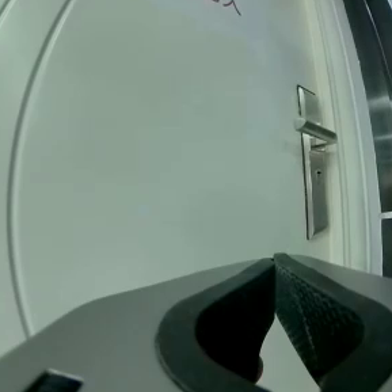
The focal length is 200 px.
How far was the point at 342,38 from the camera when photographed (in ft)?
1.30

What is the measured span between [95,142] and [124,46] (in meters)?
0.13

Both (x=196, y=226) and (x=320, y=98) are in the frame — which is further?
(x=320, y=98)

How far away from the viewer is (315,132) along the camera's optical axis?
286 millimetres

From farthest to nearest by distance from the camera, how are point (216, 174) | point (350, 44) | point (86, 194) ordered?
point (350, 44) > point (216, 174) > point (86, 194)

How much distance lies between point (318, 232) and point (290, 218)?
0.09m

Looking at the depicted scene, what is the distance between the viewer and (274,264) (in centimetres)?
9.9

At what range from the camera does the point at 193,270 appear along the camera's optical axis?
27.1cm

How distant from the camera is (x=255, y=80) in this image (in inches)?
12.59

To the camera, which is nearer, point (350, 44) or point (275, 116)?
point (275, 116)

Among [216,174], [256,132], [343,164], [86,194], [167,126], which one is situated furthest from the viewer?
[343,164]

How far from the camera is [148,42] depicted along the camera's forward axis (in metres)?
0.24

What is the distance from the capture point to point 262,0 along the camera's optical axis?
0.33 meters

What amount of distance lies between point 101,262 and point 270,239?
0.798 feet

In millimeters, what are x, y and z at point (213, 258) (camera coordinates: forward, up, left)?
(283, -85, -21)

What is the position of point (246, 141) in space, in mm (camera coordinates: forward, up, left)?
(309, 85, -76)

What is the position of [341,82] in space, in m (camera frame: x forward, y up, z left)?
(0.388, 0.301, -0.366)

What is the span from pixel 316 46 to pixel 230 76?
35.5 cm

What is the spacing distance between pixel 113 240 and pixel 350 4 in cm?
126.4

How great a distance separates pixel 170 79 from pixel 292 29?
39.2 centimetres

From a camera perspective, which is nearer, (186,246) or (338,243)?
(186,246)

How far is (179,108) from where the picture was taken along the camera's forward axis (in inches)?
10.45

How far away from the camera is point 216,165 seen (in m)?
0.29
